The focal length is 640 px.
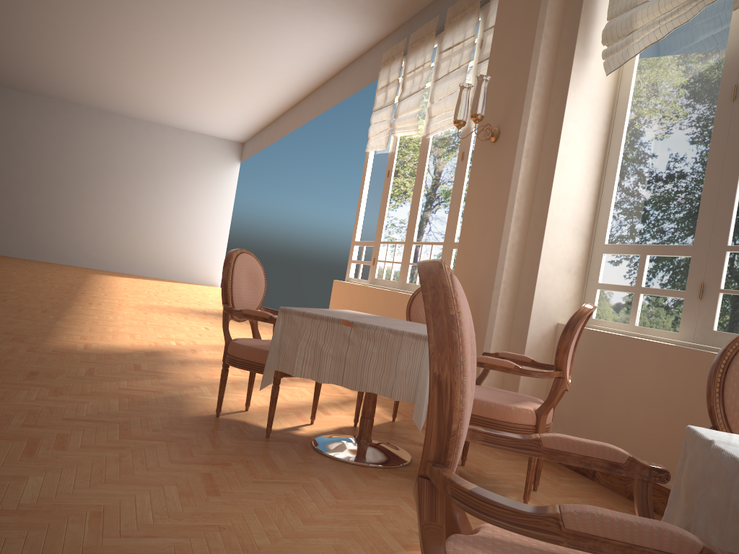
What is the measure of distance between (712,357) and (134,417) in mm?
2769

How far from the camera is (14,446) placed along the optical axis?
8.27ft

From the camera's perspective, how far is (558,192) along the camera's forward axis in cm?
384

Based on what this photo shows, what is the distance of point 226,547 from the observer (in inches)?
76.5

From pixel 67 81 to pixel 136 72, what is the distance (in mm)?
2704

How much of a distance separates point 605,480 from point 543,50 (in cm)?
255

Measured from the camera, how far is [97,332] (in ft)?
19.1

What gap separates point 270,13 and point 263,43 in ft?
3.97

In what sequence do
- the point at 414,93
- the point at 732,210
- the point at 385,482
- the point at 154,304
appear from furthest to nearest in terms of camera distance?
the point at 154,304, the point at 414,93, the point at 732,210, the point at 385,482

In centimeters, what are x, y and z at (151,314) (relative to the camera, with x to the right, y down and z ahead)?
(-275, 37, 805)

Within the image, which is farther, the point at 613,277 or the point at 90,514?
the point at 613,277

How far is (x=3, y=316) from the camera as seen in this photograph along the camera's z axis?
5853mm

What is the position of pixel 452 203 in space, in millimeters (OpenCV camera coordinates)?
(737, -722, 5704)

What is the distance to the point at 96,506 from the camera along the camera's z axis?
2084 mm

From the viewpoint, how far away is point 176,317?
8.20 meters

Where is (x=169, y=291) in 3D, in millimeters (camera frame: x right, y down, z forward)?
(-3999, 125, 12779)

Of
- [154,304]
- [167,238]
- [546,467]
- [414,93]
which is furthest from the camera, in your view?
[167,238]

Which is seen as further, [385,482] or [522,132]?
[522,132]

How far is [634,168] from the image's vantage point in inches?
147

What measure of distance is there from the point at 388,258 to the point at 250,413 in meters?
3.45

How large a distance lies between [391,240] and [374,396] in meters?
3.77

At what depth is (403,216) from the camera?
6676 millimetres
